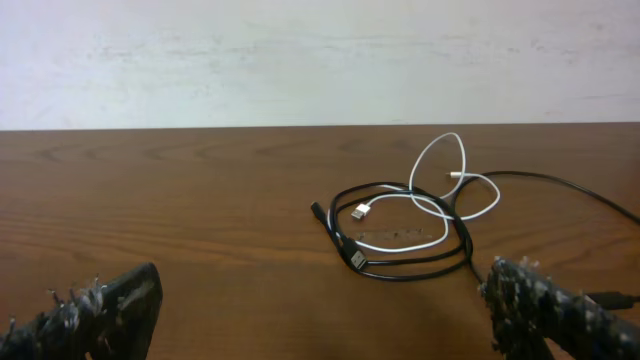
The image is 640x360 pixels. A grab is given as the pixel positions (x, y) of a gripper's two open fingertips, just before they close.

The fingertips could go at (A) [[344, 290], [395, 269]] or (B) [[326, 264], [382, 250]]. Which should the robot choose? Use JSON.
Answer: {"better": "B", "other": "misses"}

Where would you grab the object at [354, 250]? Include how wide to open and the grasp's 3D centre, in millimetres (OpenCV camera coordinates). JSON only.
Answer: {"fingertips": [[340, 261], [367, 251]], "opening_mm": 32, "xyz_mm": [37, 78, 326]}

